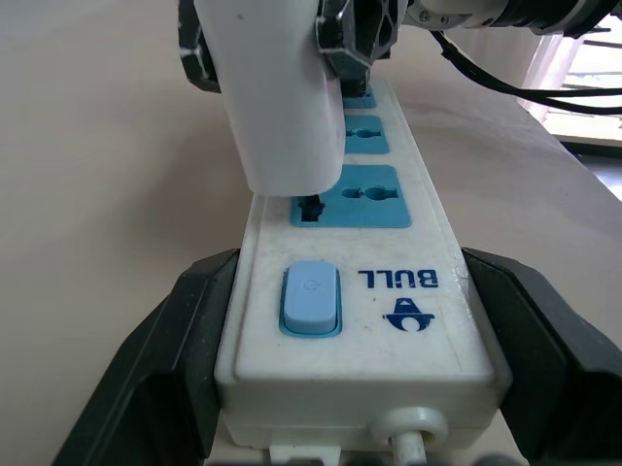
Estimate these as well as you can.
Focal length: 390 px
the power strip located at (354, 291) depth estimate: 3.4 in.
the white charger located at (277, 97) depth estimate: 2.9 in.
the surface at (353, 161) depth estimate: 5.2 in.
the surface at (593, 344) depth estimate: 2.4 in.
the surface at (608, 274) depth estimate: 6.2 in.
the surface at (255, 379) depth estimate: 2.8 in.
